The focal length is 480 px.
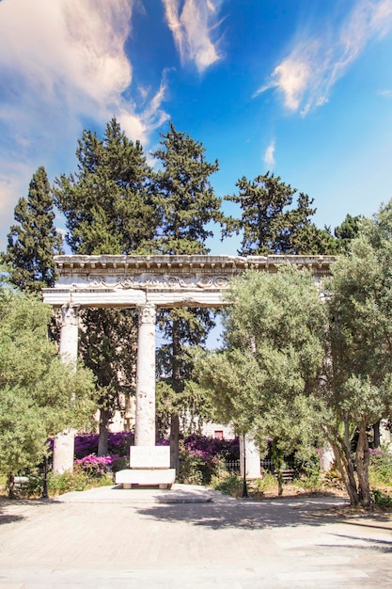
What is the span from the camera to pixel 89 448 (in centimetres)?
2688

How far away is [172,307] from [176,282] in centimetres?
119

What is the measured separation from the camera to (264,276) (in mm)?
13836

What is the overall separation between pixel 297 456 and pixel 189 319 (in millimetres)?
9583

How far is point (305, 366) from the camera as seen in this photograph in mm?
11961

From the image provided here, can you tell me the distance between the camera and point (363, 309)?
11.3m

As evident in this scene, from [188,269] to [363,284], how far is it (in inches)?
436

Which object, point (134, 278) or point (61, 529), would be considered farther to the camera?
point (134, 278)

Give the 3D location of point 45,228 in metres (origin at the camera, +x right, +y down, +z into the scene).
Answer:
(-8.94, -3.94, 28.75)

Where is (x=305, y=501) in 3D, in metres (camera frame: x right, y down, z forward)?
(3.65, 6.92, 16.22)

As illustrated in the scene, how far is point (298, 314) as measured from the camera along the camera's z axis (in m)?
12.3

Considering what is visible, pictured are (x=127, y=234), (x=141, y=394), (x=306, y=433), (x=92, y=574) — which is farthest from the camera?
(x=127, y=234)

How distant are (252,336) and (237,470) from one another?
12.3 metres

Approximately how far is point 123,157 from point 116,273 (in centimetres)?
1220

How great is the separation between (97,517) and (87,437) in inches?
594

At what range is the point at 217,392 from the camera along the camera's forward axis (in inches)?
512

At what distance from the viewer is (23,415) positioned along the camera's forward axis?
37.0ft

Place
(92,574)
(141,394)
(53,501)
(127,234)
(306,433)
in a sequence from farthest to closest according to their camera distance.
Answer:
(127,234), (141,394), (53,501), (306,433), (92,574)

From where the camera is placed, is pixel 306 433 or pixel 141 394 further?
pixel 141 394

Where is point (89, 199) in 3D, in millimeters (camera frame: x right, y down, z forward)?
(-6345, -5643, 28906)

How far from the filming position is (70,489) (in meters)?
18.7

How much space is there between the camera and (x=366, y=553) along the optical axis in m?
8.30

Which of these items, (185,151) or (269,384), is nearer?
(269,384)
